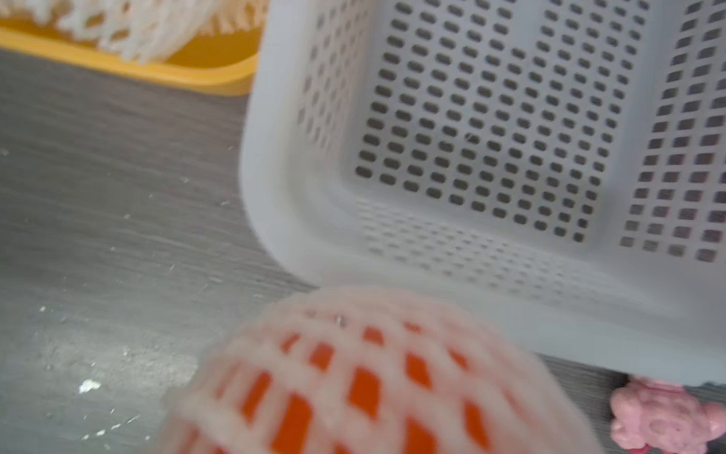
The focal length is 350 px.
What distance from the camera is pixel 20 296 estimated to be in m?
0.20

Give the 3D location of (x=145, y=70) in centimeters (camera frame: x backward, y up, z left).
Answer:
(-14.1, 5.7, 8.5)

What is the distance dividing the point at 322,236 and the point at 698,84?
265mm

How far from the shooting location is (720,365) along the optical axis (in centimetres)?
15.1

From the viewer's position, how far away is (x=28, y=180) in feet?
0.65

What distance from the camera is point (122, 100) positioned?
20.3cm

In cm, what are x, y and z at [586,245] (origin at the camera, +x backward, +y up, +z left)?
(-24.1, -1.3, -15.7)

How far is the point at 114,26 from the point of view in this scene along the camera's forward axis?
128 millimetres

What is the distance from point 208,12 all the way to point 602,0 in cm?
24.7

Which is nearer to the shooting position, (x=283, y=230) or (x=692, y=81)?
(x=283, y=230)

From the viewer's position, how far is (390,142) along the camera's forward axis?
220mm

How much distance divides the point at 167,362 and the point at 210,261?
2.51 inches

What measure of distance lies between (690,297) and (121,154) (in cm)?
33.6

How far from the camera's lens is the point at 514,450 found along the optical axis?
0.06 m

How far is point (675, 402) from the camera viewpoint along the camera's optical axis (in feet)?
0.77

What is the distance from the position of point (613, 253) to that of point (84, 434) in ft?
1.17

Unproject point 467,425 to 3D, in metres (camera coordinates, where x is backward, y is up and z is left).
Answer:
(-0.061, -0.033, -0.019)

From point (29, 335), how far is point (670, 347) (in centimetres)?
33.2

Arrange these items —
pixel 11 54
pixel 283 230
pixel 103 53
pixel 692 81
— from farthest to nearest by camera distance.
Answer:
pixel 692 81, pixel 11 54, pixel 103 53, pixel 283 230

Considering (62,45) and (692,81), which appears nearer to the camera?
(62,45)

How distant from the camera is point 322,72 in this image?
137mm

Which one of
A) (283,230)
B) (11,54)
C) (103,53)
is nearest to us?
(283,230)

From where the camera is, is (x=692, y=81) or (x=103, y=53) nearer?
(x=103, y=53)
